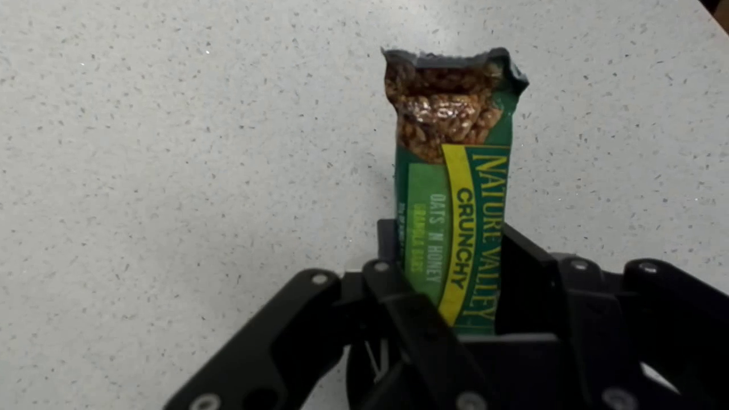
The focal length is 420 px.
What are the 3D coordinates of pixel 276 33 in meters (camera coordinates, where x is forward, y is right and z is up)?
(0.242, -0.053, 0.097)

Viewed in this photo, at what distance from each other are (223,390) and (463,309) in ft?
0.284

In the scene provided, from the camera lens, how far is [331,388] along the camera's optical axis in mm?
265

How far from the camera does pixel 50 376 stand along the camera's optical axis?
0.269 metres

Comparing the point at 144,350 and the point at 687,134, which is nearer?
the point at 687,134

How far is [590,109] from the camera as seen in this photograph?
9.51 inches

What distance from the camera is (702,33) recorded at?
235 millimetres

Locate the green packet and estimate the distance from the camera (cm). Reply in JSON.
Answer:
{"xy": [450, 199], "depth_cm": 13.5}

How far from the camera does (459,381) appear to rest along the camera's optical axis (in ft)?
0.239

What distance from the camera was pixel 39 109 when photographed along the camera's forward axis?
250 millimetres

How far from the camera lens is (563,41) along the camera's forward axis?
0.781 ft

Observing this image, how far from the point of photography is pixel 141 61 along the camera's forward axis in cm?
24.6

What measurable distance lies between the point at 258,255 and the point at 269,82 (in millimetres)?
105

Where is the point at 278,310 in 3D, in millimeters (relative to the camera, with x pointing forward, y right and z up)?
(105, -23, -28)

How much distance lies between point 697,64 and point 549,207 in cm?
11.5

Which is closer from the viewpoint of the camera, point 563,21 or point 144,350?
point 563,21

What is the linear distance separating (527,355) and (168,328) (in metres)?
0.242

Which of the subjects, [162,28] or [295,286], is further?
[162,28]
